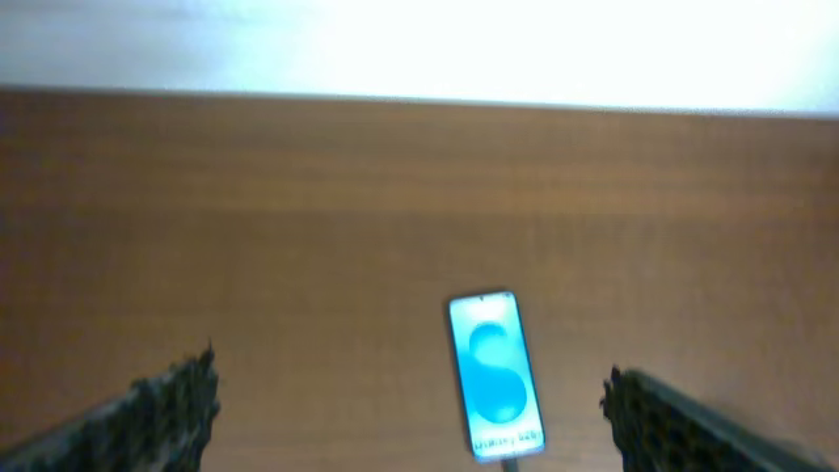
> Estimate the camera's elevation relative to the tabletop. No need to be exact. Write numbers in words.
forty-six centimetres
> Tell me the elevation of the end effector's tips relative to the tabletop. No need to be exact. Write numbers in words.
thirty-six centimetres
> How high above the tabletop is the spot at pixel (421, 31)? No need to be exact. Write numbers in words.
eleven centimetres
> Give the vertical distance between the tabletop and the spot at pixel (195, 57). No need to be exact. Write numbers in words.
six centimetres
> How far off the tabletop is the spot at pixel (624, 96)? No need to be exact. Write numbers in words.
two centimetres
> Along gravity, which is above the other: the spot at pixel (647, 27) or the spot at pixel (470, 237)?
the spot at pixel (647, 27)
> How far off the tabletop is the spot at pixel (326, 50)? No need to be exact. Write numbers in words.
eight centimetres
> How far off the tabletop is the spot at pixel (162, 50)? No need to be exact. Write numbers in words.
seven centimetres
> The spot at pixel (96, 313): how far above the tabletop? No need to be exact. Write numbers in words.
zero centimetres
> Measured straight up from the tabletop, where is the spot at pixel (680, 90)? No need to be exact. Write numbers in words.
four centimetres
